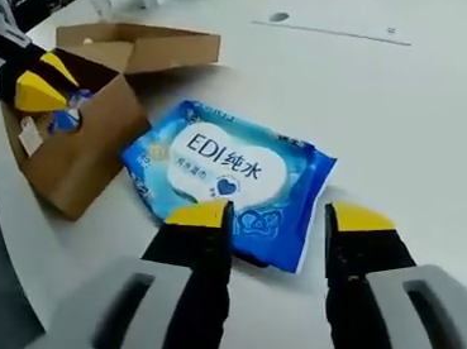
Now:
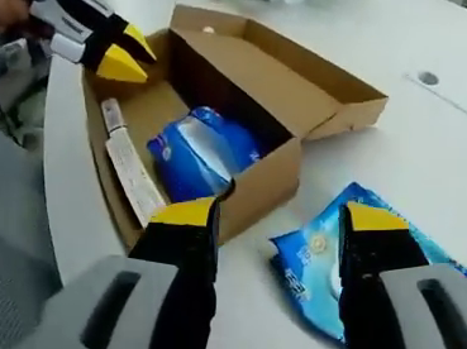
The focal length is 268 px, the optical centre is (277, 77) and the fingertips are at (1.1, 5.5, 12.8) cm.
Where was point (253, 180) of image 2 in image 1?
[92, 113]
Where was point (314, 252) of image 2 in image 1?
[154, 158]
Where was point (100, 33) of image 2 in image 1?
[14, 62]
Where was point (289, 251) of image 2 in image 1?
[130, 158]
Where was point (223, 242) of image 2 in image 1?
[103, 181]
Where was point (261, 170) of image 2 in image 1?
[96, 102]
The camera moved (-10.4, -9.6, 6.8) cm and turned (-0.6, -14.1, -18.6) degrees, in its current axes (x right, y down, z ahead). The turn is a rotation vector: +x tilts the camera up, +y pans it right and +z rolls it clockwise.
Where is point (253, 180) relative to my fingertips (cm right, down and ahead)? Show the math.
Match in image 1: (92, 113)
Lens distortion: too large to triangulate
Depth: about 18.9 cm
Right of the camera: about -1.8 cm
Down from the camera: about 7.6 cm
Offset = (right, down, depth) - fingertips = (-1.8, 7.6, 18.9) - (1.1, 5.5, 12.8) = (-2.9, 2.1, 6.1) cm
Between the fingers? no
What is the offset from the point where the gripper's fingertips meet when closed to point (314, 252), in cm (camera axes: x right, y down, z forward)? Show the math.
Match in image 1: (154, 158)
Lens distortion: too large to triangulate
Depth: about 17.6 cm
Right of the camera: about 2.9 cm
Down from the camera: about 13.6 cm
Offset = (right, down, depth) - fingertips = (2.9, 13.6, 17.6) - (1.1, 5.5, 12.8) = (1.8, 8.1, 4.8) cm
Between the fingers? no
